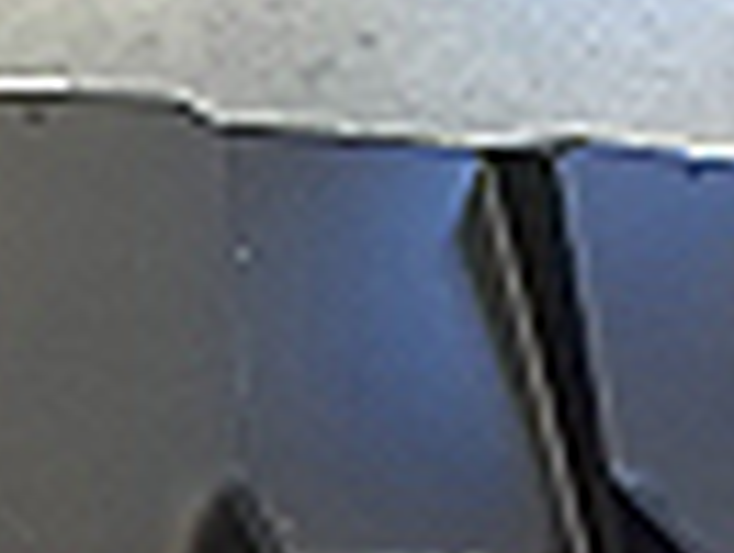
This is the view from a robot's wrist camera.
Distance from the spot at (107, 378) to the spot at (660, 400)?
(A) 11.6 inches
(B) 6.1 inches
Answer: A
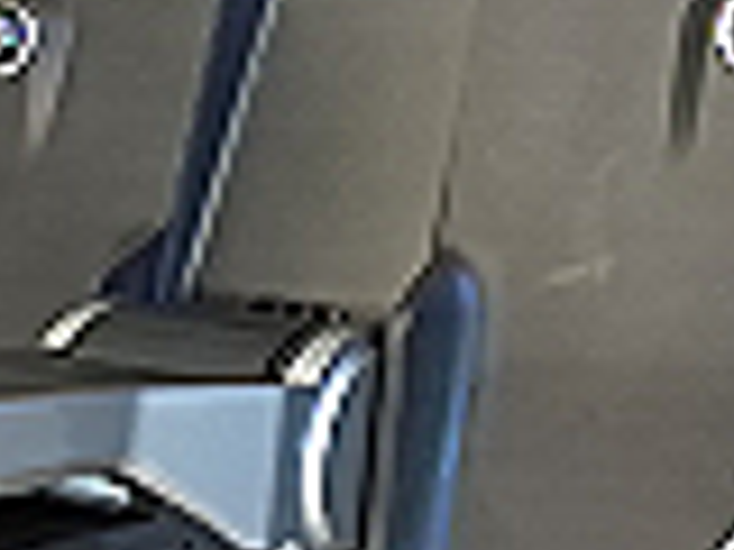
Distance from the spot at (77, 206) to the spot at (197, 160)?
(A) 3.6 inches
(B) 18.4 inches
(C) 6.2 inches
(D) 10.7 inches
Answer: A
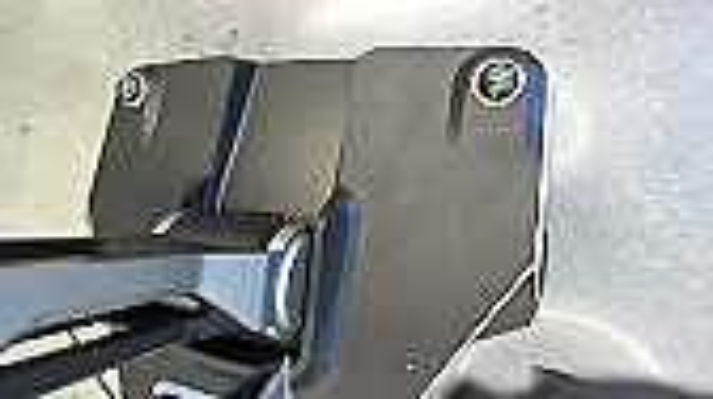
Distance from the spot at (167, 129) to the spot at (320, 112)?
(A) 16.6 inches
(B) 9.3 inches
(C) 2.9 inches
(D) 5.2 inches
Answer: B
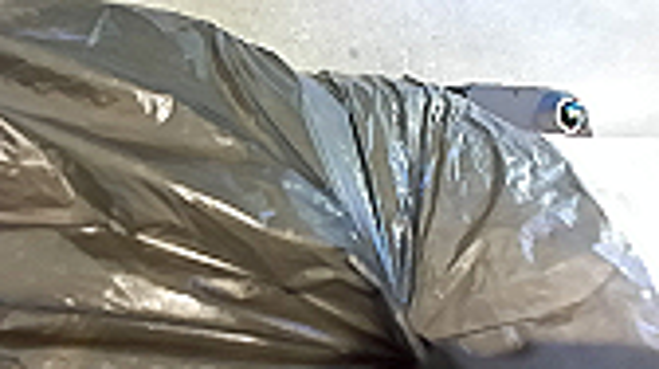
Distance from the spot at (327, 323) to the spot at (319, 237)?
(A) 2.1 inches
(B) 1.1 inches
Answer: B
